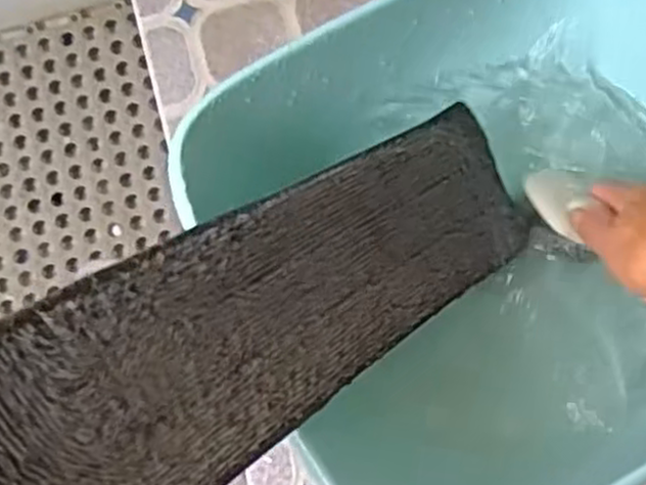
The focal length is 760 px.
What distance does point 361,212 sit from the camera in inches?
17.31

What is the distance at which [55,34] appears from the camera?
29.76 inches

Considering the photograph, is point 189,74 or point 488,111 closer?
point 488,111

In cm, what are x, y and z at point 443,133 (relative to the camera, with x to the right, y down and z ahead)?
(7.8, -6.9, 48.6)

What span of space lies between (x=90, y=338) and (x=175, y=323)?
1.39 inches

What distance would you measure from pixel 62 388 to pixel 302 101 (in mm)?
241

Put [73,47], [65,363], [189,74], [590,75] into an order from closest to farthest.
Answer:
[65,363], [590,75], [189,74], [73,47]

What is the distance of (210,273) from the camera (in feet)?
1.25

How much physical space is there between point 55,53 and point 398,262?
0.44 metres

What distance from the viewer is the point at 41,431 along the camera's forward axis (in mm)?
333

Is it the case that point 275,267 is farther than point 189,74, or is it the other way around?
point 189,74

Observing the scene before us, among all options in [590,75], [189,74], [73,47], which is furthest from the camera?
[73,47]

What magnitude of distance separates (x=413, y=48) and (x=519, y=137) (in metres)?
0.10

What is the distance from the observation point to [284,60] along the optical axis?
47.6cm

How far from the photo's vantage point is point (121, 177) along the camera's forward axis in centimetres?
72.3

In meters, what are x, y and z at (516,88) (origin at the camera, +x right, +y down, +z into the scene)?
(0.139, -0.110, 0.534)

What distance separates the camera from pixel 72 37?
2.467 feet

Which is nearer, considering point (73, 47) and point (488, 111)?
point (488, 111)

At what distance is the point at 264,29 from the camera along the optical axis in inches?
24.34

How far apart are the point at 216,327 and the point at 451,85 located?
267mm

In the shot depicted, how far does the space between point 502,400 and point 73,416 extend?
0.26 metres

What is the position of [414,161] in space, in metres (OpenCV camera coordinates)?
(0.058, -0.050, 0.470)

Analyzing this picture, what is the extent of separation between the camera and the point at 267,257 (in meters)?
0.40
